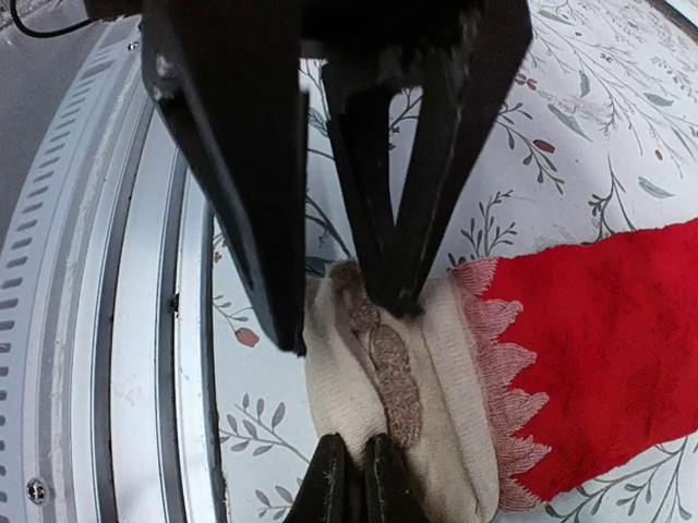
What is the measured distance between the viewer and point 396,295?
98mm

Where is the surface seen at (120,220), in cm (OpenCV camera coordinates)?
(-10.2, -1.7, 14.3)

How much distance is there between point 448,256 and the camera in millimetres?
131

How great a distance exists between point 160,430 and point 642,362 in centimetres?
16.8

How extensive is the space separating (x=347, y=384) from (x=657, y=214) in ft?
0.549

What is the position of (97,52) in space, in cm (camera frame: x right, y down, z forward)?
(-20.4, -16.7, 22.0)

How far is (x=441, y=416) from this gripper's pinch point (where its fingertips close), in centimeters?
2.5

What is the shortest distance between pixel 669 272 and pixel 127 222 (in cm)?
23.3

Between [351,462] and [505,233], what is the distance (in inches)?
3.91

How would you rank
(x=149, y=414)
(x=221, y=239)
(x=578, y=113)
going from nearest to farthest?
(x=149, y=414)
(x=221, y=239)
(x=578, y=113)

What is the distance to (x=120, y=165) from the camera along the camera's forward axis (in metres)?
0.158

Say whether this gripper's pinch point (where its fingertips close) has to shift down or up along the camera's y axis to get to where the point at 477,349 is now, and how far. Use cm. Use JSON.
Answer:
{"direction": "up", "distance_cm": 2.5}

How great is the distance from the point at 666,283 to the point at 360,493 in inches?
5.44

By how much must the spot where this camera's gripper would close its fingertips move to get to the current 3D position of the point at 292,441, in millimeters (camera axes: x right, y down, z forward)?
(-19, 4, 10)

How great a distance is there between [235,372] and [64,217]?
0.396 ft

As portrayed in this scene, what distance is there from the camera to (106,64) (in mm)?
208

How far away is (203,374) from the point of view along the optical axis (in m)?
0.114

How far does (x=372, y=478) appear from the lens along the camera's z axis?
7.2 cm

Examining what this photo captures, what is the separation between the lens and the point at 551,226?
0.137 metres

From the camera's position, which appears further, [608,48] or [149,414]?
[608,48]

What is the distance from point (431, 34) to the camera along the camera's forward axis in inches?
2.79

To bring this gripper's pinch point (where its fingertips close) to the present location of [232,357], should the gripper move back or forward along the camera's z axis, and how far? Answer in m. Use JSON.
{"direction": "forward", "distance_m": 0.023}

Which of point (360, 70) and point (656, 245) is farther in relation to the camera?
point (656, 245)

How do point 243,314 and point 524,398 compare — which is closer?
point 524,398

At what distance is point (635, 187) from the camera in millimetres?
146

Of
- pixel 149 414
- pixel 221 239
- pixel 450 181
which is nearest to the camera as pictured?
pixel 450 181

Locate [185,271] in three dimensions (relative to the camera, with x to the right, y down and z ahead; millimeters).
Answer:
(-62, 5, 131)
